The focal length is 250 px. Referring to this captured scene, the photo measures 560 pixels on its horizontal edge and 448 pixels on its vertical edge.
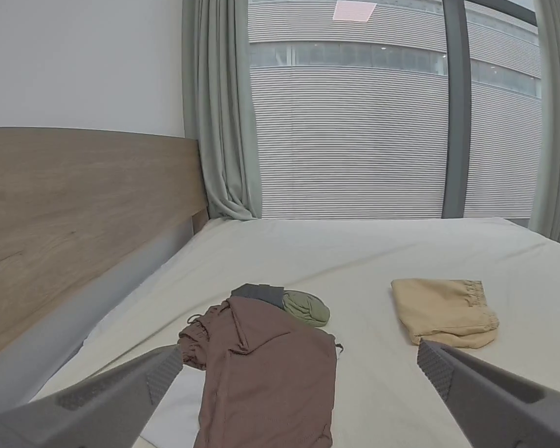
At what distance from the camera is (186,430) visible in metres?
0.289

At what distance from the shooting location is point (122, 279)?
70.5cm

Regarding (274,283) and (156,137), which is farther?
(156,137)

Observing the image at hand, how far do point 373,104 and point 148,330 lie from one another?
1599 millimetres

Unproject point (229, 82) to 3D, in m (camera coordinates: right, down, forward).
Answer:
(-0.274, -0.751, 1.238)

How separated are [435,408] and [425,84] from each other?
175.2cm

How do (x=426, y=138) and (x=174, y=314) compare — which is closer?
(x=174, y=314)

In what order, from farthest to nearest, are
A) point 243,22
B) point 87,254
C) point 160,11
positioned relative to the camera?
point 243,22
point 160,11
point 87,254

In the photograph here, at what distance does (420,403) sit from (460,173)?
1.539 meters

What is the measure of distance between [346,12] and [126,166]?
154.8cm

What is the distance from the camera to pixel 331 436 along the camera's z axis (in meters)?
0.303

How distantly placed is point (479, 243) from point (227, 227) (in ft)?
4.113

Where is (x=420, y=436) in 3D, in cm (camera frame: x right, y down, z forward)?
(20.6, 32.2, 27.7)

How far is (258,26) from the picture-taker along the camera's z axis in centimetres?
130.9

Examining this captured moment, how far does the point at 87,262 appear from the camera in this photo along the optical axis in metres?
0.565

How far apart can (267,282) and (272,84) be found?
1.199m

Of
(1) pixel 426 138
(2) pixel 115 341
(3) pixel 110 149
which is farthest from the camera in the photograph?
(1) pixel 426 138

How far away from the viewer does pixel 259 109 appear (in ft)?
4.713

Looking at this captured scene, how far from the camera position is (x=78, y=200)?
553mm

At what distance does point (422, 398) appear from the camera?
1.128ft

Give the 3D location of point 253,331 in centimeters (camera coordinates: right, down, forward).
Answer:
(-5.3, 20.8, 47.0)

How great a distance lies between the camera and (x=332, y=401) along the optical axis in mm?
361

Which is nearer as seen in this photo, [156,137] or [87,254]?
[87,254]
